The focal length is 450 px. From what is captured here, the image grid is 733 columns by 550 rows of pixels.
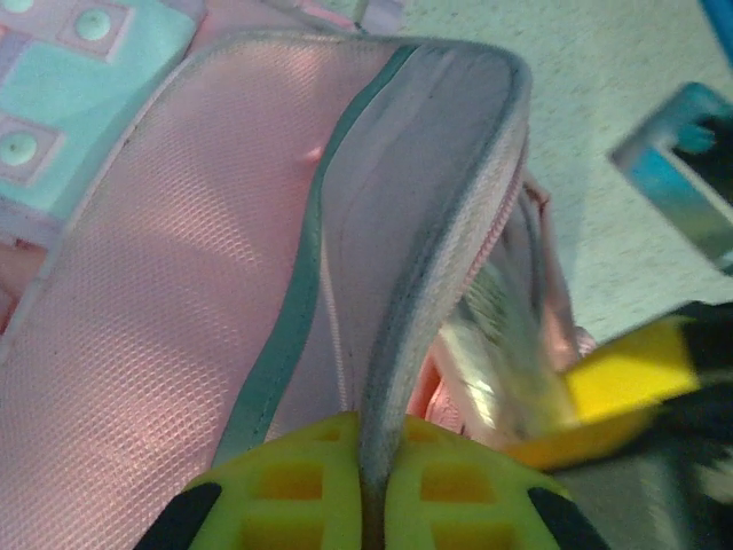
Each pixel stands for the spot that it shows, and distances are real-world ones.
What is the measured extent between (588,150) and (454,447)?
354 mm

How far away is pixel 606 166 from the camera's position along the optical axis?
36.1 cm

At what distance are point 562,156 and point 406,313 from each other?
325 millimetres

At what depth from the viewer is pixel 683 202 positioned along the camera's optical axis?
0.313 feet

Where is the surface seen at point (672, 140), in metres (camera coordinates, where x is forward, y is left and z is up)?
(0.093, -0.065, 0.028)

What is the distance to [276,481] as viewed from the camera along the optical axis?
66 millimetres

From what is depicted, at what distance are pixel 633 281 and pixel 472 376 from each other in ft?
0.89

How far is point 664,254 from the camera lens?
35.8cm

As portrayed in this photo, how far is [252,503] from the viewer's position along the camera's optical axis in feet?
0.19

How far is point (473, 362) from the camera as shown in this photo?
13.8 cm

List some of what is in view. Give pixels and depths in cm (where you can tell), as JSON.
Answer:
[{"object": "blue card", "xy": [687, 162], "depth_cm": 9.3}, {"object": "case", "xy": [505, 344]}]

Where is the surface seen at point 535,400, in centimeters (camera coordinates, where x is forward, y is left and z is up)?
(14.7, -5.6, -4.2)

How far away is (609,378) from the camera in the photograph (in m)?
0.16

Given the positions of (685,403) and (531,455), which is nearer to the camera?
(685,403)

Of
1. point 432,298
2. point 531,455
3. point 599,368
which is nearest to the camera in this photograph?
point 432,298

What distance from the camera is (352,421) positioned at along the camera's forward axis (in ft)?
0.28

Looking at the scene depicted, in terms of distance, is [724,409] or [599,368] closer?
[724,409]

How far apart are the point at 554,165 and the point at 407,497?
1.106 feet
